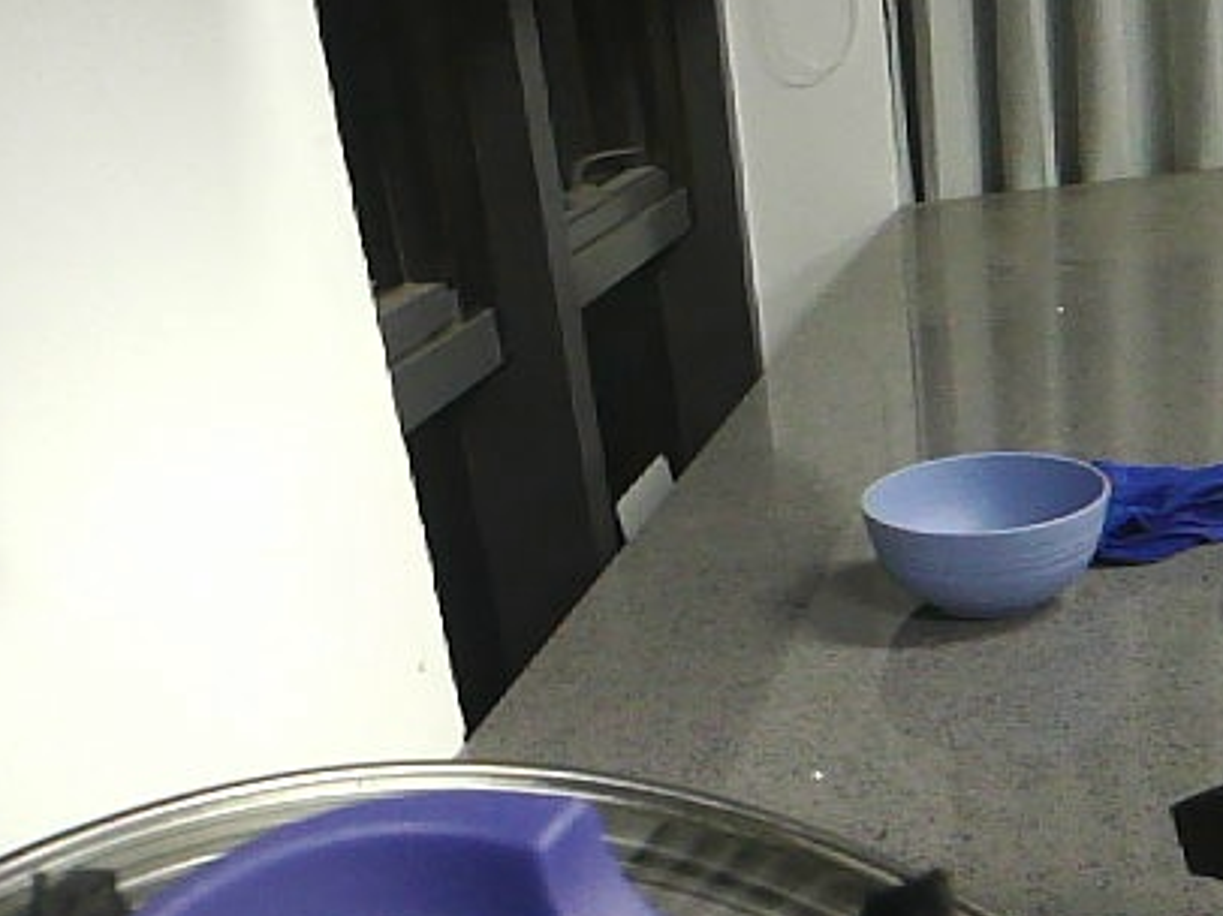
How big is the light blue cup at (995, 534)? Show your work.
True span ≈ 13.2 cm
Edge pixels: (869, 534), (1097, 534)
Apparent span = 1097 - 869 = 228 px
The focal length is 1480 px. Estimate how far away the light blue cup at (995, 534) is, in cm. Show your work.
Depth = focal length × true span / apparent span = 1480 × 13.2 / 228 = 85.7 cm
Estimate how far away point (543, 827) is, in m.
0.099
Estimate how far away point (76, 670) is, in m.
0.574
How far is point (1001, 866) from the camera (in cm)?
68.8
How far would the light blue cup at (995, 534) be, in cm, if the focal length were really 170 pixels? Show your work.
Depth = focal length × true span / apparent span = 170 × 13.2 / 228 = 9.8 cm
